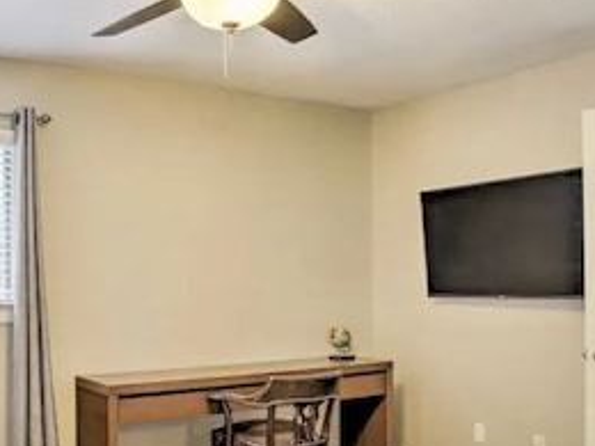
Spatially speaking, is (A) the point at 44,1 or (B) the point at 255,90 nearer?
(A) the point at 44,1

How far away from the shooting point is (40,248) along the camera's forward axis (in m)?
3.75

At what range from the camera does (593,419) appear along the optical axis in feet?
12.5

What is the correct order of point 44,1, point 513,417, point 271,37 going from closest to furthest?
point 44,1 < point 271,37 < point 513,417

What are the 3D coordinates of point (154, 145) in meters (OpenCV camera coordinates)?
(-0.83, -0.44, 4.37)

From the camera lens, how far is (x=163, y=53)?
394cm

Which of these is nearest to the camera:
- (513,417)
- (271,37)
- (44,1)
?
(44,1)

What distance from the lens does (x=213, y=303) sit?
456 cm

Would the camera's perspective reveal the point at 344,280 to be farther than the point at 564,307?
Yes

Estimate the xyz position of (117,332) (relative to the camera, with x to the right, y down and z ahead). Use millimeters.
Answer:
(-1004, 611, 4150)

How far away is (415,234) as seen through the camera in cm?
513

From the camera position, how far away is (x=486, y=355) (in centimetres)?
467

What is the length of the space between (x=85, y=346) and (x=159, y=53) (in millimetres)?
1588

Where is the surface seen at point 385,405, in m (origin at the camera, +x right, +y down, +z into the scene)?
(0.52, 1.12, 4.75)

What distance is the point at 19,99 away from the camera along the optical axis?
12.8 ft

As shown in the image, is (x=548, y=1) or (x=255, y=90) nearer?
(x=548, y=1)

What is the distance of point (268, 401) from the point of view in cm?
375

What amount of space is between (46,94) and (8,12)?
80 cm

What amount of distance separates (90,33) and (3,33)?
0.40 m

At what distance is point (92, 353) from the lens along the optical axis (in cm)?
404

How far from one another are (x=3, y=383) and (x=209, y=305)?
1.32 metres

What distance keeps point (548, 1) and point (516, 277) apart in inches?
63.1

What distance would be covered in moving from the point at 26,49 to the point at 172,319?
1.68 m
